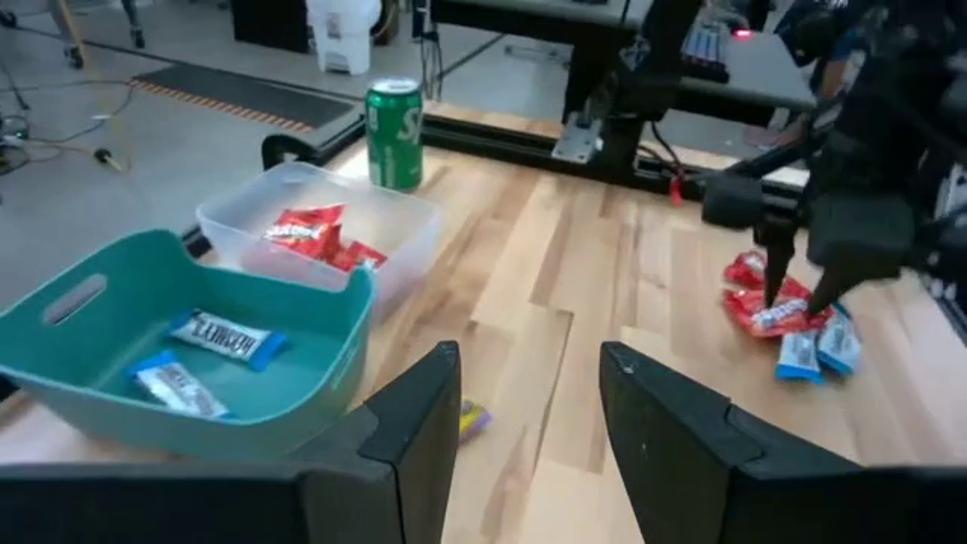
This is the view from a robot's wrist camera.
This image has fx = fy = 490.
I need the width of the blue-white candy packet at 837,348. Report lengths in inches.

1.3

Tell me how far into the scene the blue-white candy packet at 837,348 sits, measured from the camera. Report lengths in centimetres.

41.9

